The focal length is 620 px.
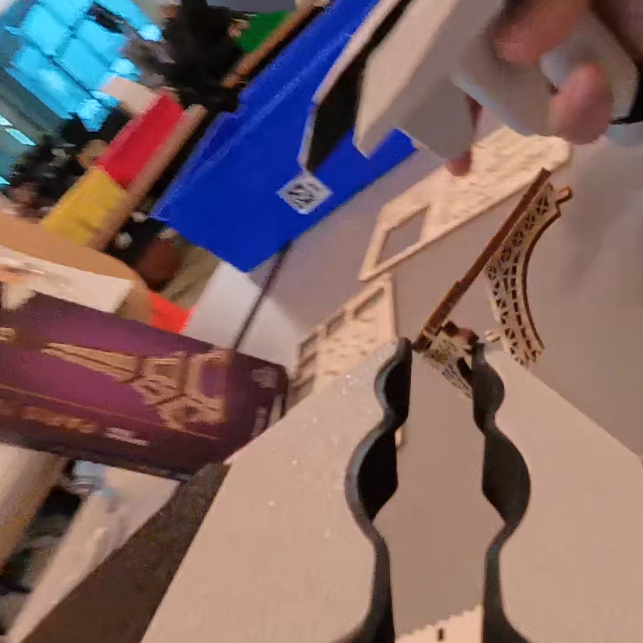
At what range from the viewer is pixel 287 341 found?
0.494 meters

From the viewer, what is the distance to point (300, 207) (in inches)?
24.60

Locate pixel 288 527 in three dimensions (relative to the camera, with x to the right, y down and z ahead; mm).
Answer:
(-4, 29, 84)

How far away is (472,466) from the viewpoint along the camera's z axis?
9.68 inches

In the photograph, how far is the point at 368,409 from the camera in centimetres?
10.9

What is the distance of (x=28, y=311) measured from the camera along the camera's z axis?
407 millimetres

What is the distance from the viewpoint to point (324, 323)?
1.479ft

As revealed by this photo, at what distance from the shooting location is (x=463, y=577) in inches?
8.31

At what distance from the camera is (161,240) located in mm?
4956

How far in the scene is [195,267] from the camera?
4.618 meters

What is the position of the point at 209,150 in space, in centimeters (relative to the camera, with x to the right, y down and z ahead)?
(-11.3, -18.1, 77.2)
